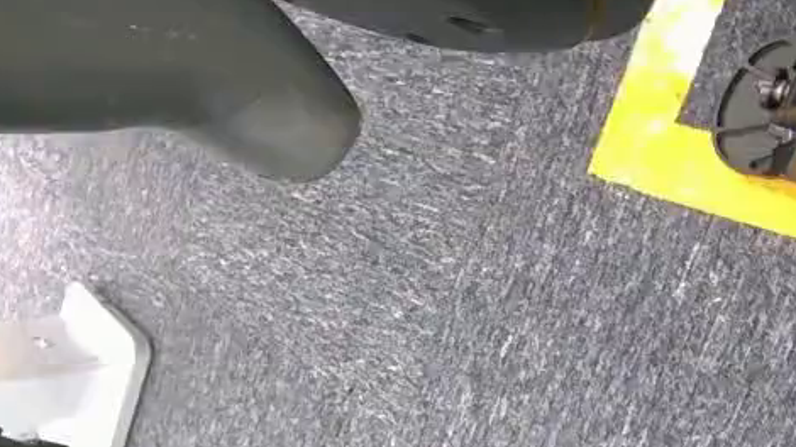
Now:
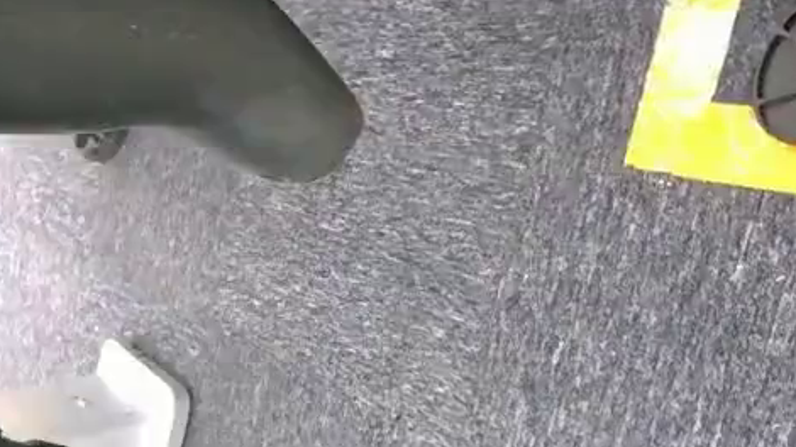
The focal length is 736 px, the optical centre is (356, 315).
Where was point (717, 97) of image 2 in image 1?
[680, 119]
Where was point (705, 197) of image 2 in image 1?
[659, 214]
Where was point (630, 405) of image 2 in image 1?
[568, 403]
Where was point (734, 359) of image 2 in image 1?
[666, 371]
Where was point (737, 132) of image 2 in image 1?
[695, 156]
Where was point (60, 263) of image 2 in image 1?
[30, 198]
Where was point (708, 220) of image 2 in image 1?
[659, 237]
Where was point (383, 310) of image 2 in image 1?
[345, 285]
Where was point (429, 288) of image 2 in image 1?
[392, 269]
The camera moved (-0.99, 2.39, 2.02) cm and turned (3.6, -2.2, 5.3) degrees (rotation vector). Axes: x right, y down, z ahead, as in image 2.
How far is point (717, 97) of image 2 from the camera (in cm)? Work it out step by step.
Same point in image 1: (680, 119)
Lens distortion: small
Without the rotation = (680, 119) rotated by (-3.6, 2.2, -5.3) degrees = (691, 135)
Shift in y = 135 - 97 = 38 px
Pixels from centre = 135 - 315 = -180 px
Depth = (focal length * move down - pixels from centre * move ahead) / shift = (736 * 2.39 - (-180) * 2.02) / 38 = (1759.04 - (-363.6)) / 38 = 2122.64 / 38 = 55.9 cm
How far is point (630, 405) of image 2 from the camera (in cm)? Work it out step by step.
Same point in image 1: (568, 403)
Lens distortion: small
Without the rotation = (568, 403) rotated by (-3.6, 2.2, -5.3) degrees = (611, 430)
Shift in y = 430 - 405 = 25 px
Pixels from centre = 430 - 315 = 115 px
Depth = (focal length * move down - pixels from centre * move ahead) / shift = (736 * 2.39 - 115 * 2.02) / 25 = (1759.04 - 232.3) / 25 = 1526.74 / 25 = 61.1 cm
